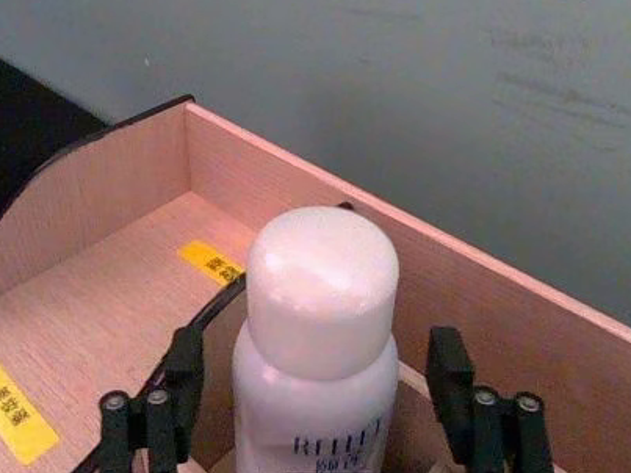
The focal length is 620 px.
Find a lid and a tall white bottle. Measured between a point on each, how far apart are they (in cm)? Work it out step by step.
Lid: at (324, 267), depth ≈ 13.5 cm
Tall white bottle: at (313, 357), depth ≈ 13.8 cm
Difference in the image plane ≈ 2.1 cm
Depth difference = 13.8 − 13.5 = 0.3 cm
Straight-line distance = √(difference in the image plane² + depth difference²) = √(2.1² + 0.3²) = 2.1 cm
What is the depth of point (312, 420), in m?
0.145
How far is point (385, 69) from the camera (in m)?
0.333
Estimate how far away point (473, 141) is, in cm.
31.5
